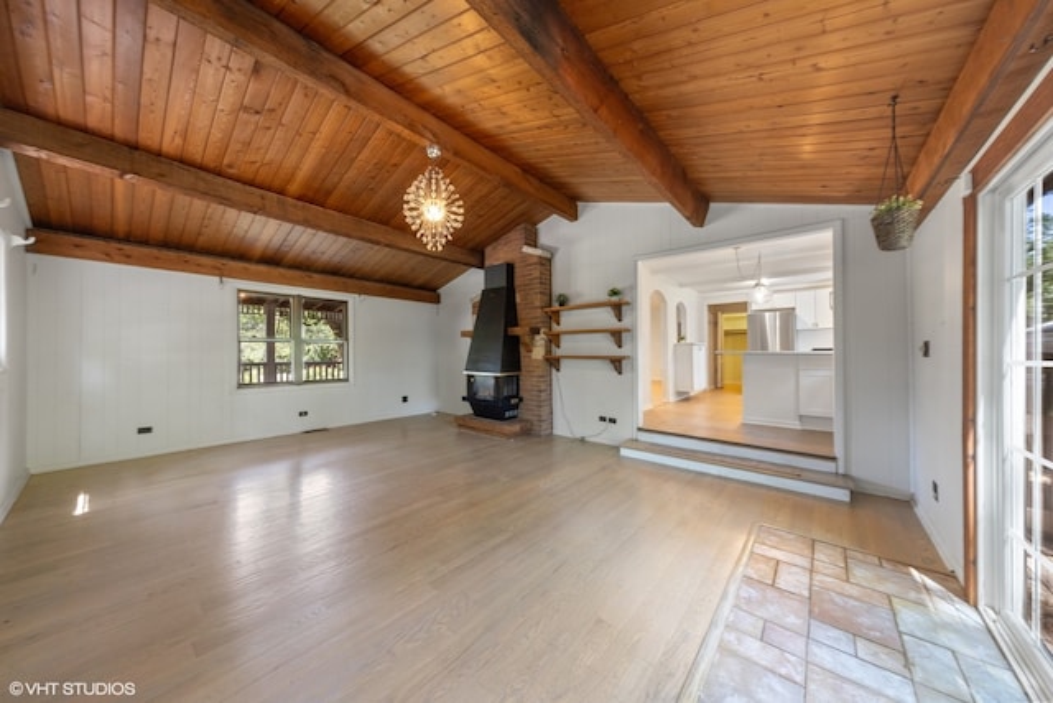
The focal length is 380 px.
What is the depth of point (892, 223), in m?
1.985
